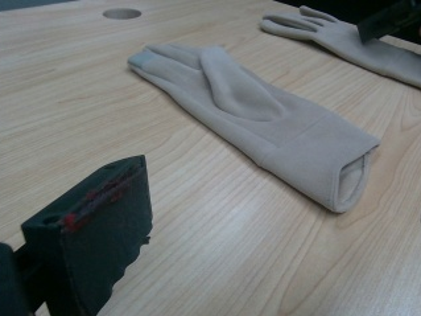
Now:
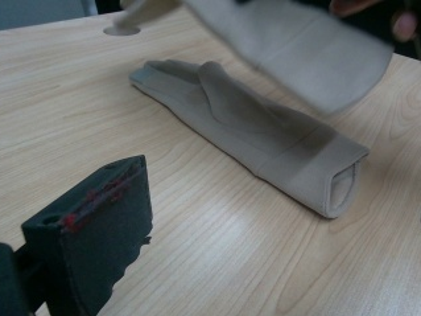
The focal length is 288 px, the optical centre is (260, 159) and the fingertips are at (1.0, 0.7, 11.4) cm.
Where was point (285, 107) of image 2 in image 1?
[291, 95]
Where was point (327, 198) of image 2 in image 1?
[335, 192]
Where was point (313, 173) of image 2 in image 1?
[320, 164]
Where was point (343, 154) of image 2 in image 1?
[352, 144]
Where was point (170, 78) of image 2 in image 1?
[171, 63]
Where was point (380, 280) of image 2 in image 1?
[391, 281]
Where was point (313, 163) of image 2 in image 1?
[320, 154]
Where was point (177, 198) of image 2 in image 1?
[175, 189]
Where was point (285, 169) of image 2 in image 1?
[291, 160]
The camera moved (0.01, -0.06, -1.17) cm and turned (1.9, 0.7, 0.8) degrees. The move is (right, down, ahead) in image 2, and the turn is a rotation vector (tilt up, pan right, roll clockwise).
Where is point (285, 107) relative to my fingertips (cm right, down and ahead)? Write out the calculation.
Same point in image 1: (291, 95)
Lens distortion: small
Without the rotation = (291, 95) rotated by (-1.9, -0.7, -0.8) degrees = (286, 105)
Parallax in y = 105 − 107 = -2 px, too small to triangulate
Depth ≈ 27.0 cm
Right of the camera = (x − centre x) × depth / focal length = (285 − 260) × 27.0 / 288 = 2.3 cm
Down from the camera = (y − centre y) × depth / focal length = (107 − 159) × 27.0 / 288 = -4.9 cm
Offset = (right, down, depth) − fingertips = (2.3, -4.9, 27.0) − (1.0, 0.7, 11.4) = (1.3, -5.6, 15.6) cm
Would closing now pinch that exact spot? no
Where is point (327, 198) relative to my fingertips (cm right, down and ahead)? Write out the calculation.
Same point in image 1: (335, 192)
Lens distortion: small
Without the rotation = (335, 192) rotated by (-1.9, -0.7, -0.8) degrees = (332, 201)
Parallax in x = 332 − 327 = 5 px, too small to triangulate
Depth ≈ 18.0 cm
Right of the camera = (x − centre x) × depth / focal length = (327 − 260) × 18.0 / 288 = 4.2 cm
Down from the camera = (y − centre y) × depth / focal length = (198 − 159) × 18.0 / 288 = 2.4 cm
Offset = (right, down, depth) − fingertips = (4.2, 2.4, 18.0) − (1.0, 0.7, 11.4) = (3.2, 1.7, 6.6) cm
Would closing now pinch that exact spot? no
